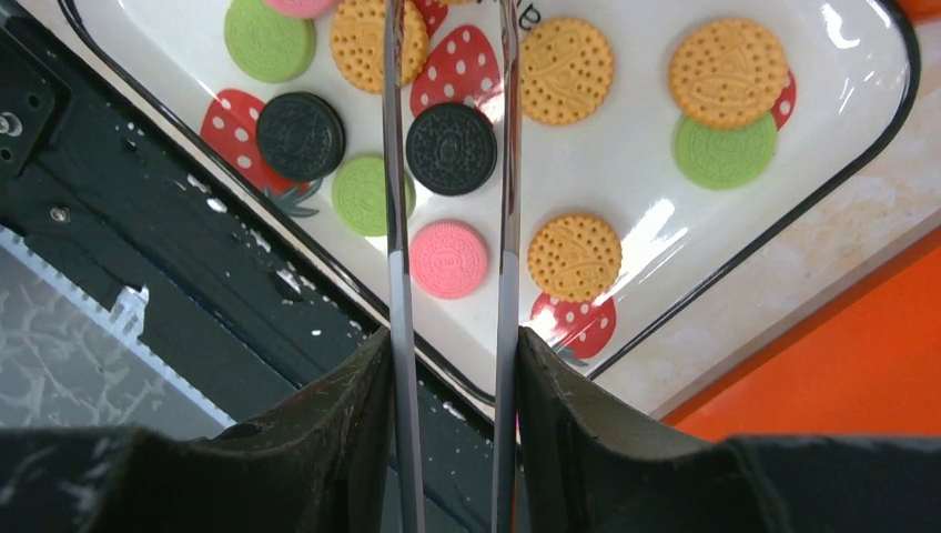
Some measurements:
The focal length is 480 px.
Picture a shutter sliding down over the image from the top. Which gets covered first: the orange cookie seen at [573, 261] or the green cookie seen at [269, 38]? The green cookie
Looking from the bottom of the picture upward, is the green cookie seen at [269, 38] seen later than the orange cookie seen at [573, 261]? Yes
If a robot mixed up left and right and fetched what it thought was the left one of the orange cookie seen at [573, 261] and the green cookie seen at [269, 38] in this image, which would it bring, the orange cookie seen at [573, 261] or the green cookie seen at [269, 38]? The orange cookie
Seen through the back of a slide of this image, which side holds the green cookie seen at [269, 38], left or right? Right
